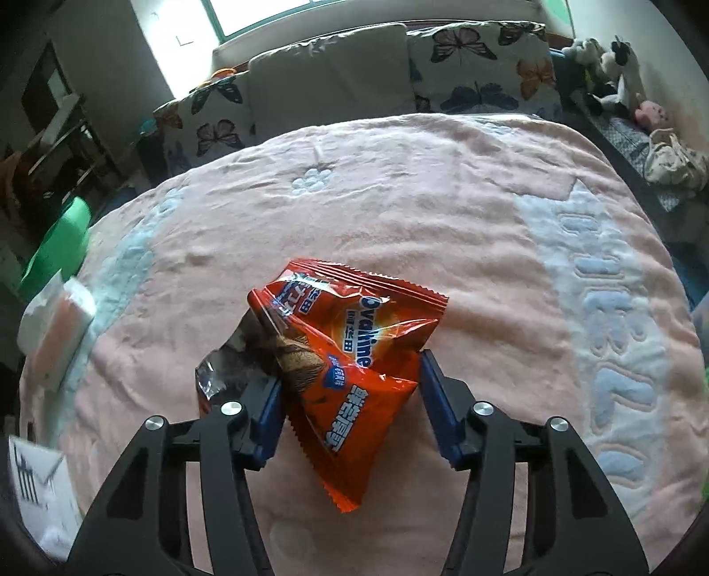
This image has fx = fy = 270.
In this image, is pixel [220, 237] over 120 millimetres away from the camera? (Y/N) Y
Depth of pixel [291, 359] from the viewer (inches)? 3.6 inches
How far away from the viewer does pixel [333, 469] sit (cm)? 8.3 centimetres
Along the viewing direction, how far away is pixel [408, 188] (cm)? 20.4 centimetres
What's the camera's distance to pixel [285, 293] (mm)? 114 millimetres
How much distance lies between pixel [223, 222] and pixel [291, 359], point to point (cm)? 20.5 centimetres
